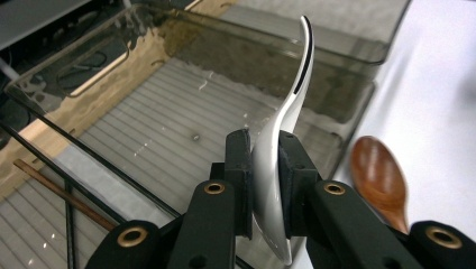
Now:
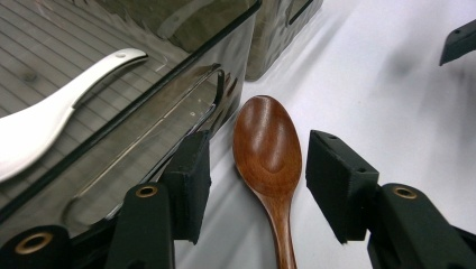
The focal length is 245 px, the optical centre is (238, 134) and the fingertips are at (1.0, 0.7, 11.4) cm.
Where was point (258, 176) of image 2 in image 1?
[375, 197]
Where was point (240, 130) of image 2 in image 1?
[357, 166]
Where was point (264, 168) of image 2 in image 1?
[379, 191]
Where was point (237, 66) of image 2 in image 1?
[357, 122]
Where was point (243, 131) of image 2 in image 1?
[359, 167]
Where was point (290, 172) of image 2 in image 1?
[398, 192]
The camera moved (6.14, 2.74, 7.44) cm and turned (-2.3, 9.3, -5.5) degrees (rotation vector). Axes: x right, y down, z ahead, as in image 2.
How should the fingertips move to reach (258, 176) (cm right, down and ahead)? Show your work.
Match in image 1: (375, 197)
Lens distortion: small
Without the rotation = (375, 197) rotated by (2.3, -9.3, 5.5) degrees = (320, 193)
Disparity in x = 320 - 258 = 62 px
Pixels from centre = 320 - 238 = 82 px
Depth = (focal length × move right - pixels from centre × move ahead) / disparity = (245 × 6.14 - 82 × 7.44) / 62 = (1504.3 - 610.08) / 62 = 894.22 / 62 = 14.4 cm
Right of the camera = (x - centre x) × depth / focal length = (258 - 238) × 14.4 / 245 = 1.2 cm
Down from the camera = (y - centre y) × depth / focal length = (176 - 134) × 14.4 / 245 = 2.5 cm
Offset = (right, down, depth) - fingertips = (1.2, 2.5, 14.4) - (1.0, 0.7, 11.4) = (0.2, 1.8, 3.0) cm
If I closed now, would that point be between the fingertips? no
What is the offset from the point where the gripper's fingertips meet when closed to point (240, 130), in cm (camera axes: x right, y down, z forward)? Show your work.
Match in image 1: (357, 166)
Lens distortion: small
Without the rotation = (357, 166) rotated by (2.3, -9.3, 5.5) degrees = (308, 163)
Disparity in x = 308 - 240 = 68 px
Pixels from centre = 308 - 238 = 70 px
Depth = (focal length × move right - pixels from centre × move ahead) / disparity = (245 × 6.14 - 70 × 7.44) / 68 = (1504.3 - 520.8) / 68 = 983.5 / 68 = 14.5 cm
Right of the camera = (x - centre x) × depth / focal length = (240 - 238) × 14.5 / 245 = 0.1 cm
Down from the camera = (y - centre y) × depth / focal length = (130 - 134) × 14.5 / 245 = -0.2 cm
Offset = (right, down, depth) - fingertips = (0.1, -0.2, 14.5) - (1.0, 0.7, 11.4) = (-0.9, -0.9, 3.1) cm
If I closed now, would that point be between the fingertips? no
